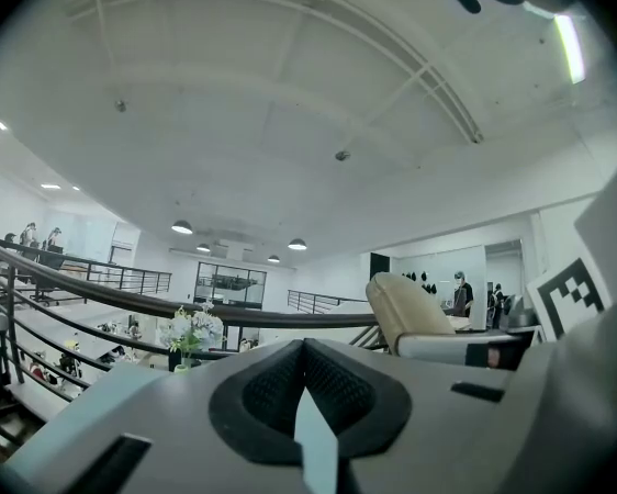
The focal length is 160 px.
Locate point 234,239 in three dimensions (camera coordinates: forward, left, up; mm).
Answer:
(5693, 2685, 277)

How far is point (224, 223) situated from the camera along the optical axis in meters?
4.955

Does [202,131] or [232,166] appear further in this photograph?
[232,166]

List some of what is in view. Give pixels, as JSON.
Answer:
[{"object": "railing", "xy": [133, 296]}]

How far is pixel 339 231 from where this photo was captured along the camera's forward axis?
4.224 meters

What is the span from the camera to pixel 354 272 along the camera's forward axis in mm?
4244

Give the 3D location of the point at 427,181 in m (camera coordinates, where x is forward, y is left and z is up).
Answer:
(2.433, -2.027, 1.125)

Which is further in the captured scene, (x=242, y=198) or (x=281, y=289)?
(x=281, y=289)

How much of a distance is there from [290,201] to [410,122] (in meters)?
2.902

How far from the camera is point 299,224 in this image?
4967 millimetres

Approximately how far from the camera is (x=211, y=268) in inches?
232.57

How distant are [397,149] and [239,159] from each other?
9.145 ft

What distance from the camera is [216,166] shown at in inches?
113.77

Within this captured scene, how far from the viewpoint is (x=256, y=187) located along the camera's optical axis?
3.534 m

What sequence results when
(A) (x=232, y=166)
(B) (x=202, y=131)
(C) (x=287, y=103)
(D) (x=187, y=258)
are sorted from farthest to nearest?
1. (D) (x=187, y=258)
2. (A) (x=232, y=166)
3. (B) (x=202, y=131)
4. (C) (x=287, y=103)

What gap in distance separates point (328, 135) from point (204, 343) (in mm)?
2874

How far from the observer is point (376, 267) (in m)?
4.186

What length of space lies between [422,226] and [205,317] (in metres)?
3.096
